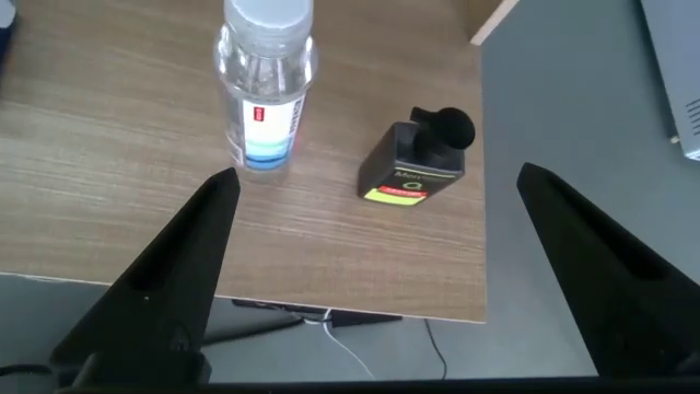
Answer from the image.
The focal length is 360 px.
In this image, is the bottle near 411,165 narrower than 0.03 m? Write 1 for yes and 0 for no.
0
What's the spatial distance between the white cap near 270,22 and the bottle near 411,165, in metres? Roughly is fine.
0.16 m
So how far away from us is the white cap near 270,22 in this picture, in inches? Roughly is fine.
Maybe 6 in.
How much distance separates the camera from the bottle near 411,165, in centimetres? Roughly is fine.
It's about 28 cm away.
